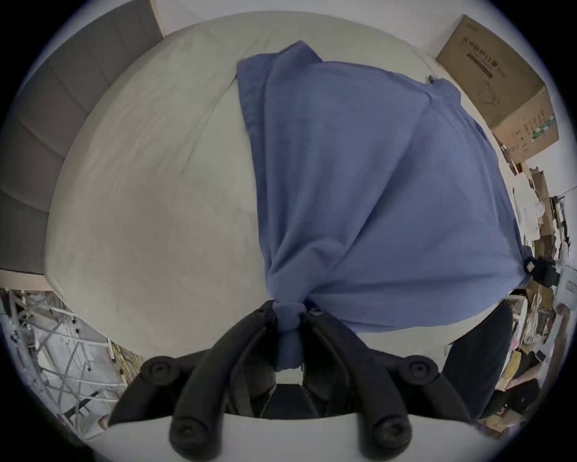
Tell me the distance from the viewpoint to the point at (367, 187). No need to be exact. about 13 cm
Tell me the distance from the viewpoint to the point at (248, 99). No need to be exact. about 15 cm
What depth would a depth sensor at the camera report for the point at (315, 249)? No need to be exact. about 13 cm
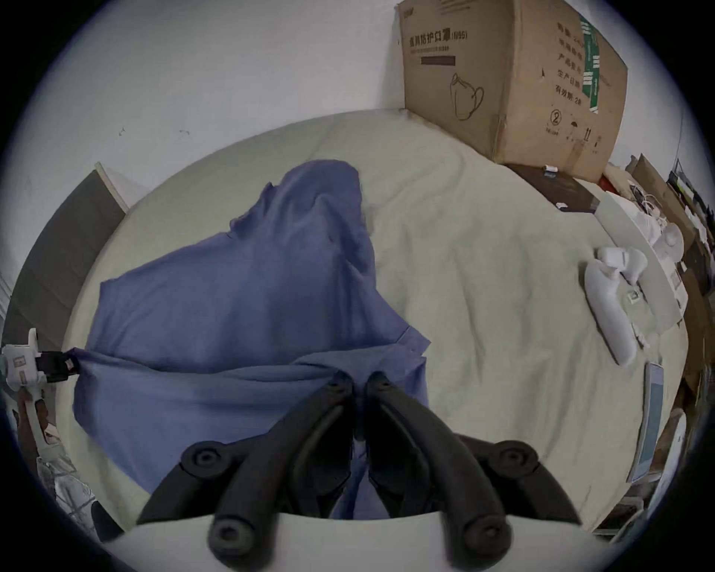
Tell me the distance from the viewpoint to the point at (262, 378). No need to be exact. about 14 cm
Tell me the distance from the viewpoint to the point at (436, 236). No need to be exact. about 21 cm
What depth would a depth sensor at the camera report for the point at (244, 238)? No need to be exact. about 22 cm
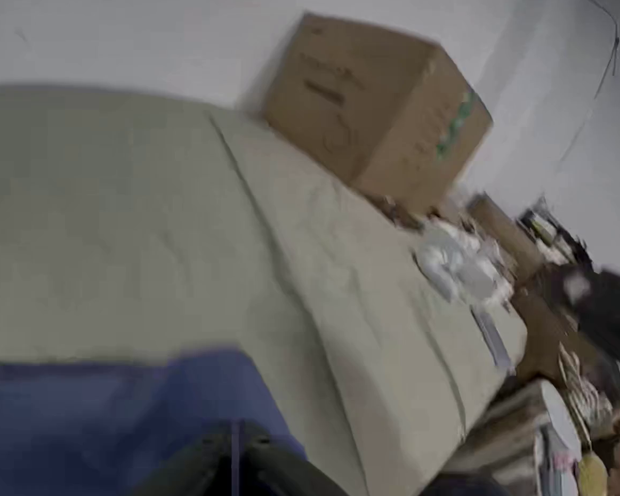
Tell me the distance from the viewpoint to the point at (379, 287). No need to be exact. about 44 cm
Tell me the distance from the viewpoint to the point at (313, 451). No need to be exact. about 19 cm
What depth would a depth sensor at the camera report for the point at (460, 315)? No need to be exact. about 54 cm
